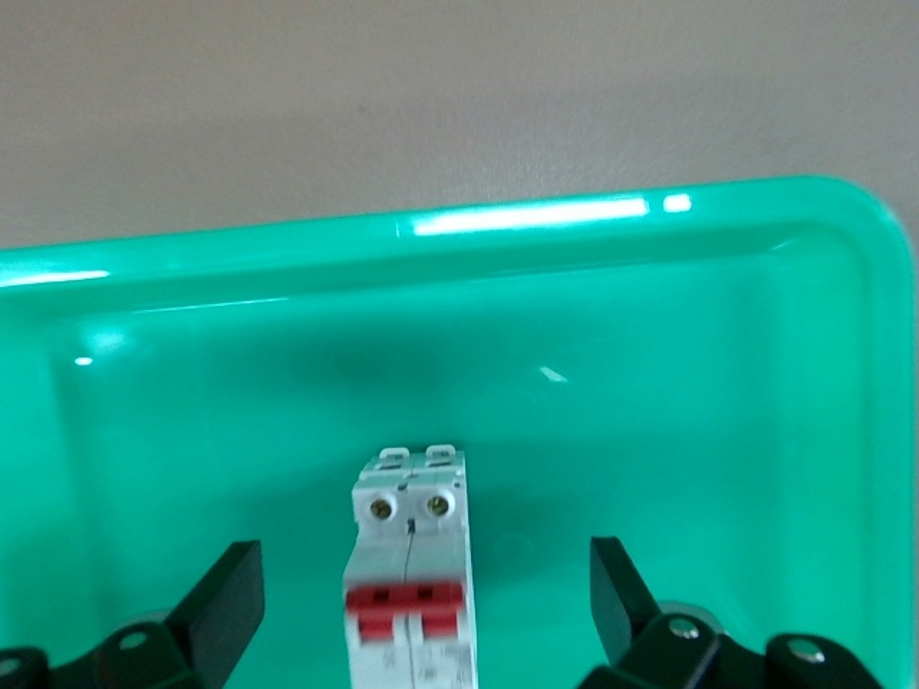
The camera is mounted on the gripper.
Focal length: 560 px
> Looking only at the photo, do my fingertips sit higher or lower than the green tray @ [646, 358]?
lower
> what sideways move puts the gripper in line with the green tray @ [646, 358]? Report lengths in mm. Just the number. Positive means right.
80
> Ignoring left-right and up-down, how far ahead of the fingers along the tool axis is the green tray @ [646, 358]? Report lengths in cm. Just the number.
5.1
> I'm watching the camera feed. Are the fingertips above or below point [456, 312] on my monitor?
below
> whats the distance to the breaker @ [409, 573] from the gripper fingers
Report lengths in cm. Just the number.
1.0
